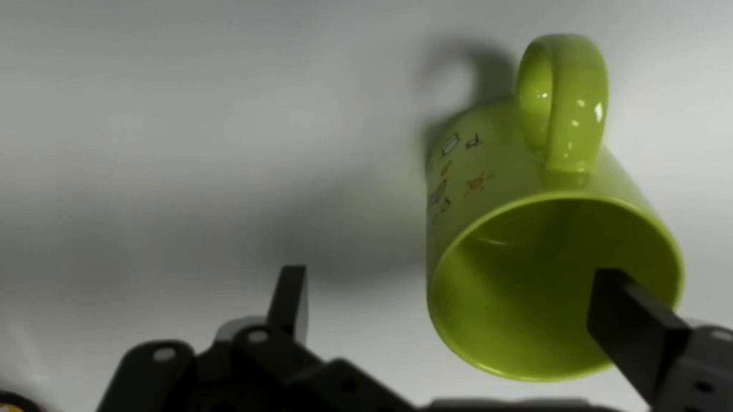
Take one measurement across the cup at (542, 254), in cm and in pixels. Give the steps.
Actual size ≈ 12.3 cm
Opposite edges: (483, 105), (590, 373)
Size in pixels = √((590 − 483)² + (373 − 105)²) = 289 px
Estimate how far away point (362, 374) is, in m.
0.10
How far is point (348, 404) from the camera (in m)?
0.09
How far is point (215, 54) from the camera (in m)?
0.25
